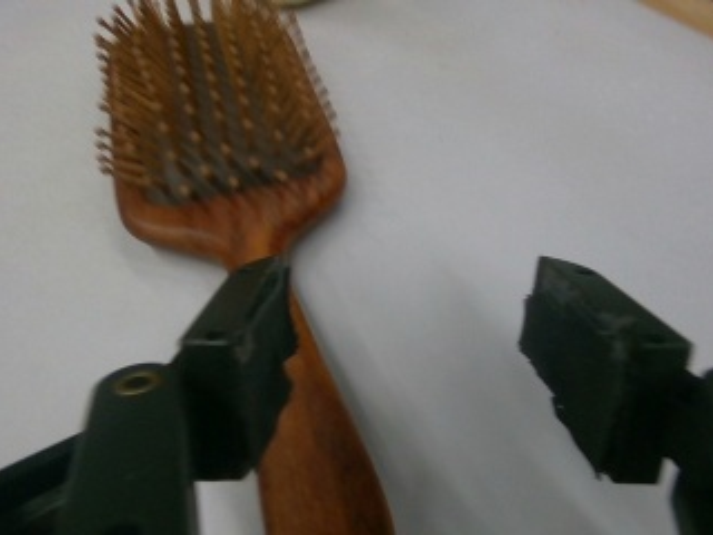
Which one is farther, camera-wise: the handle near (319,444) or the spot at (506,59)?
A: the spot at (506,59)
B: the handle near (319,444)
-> A
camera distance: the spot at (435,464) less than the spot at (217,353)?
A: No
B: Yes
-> A
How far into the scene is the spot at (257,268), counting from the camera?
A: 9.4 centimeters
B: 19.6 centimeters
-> A
